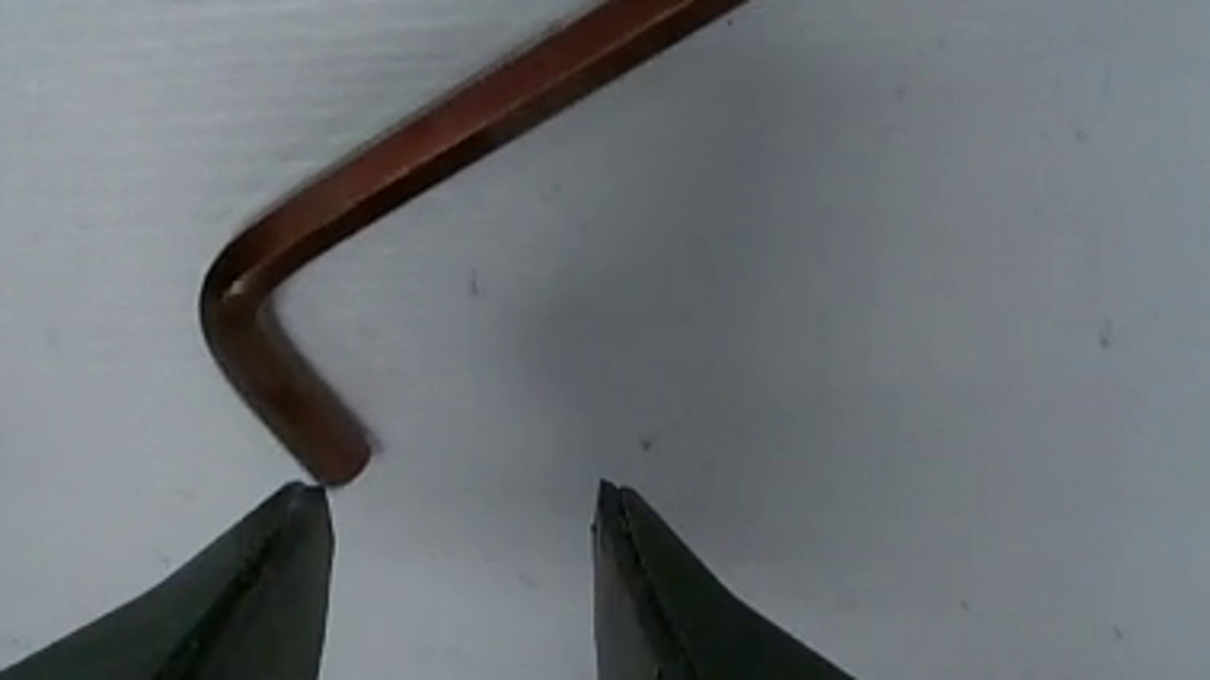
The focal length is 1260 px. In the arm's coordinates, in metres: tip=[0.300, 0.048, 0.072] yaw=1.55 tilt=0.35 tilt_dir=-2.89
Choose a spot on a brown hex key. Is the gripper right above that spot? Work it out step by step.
Brown hex key: pixel (703, 7)
Spot straight below the gripper: (510, 280)
Gap right in the image ≈ 0.026 m
Gap up in the image ≈ 0.048 m
Image right, in the arm's axes = (cos(yaw), sin(yaw)) = (cos(1.55), sin(1.55)) = (0.021, 1.000)
Image up, in the arm's axes = (-sin(yaw), cos(yaw)) = (-1.000, 0.021)
Move = gap right × image right + gap up × image up = 0.026 × (0.021, 1.000) + 0.048 × (-1.000, 0.021) = (-0.047, 0.027) m
New position = tip + move = (0.300, 0.048) + (-0.047, 0.027) = (0.253, 0.075) m
Length of the move = √((-0.047)² + 0.027²) = 0.054 m
Lined up (within 0.02 m)? 0.054 ≥ 0.02, so no
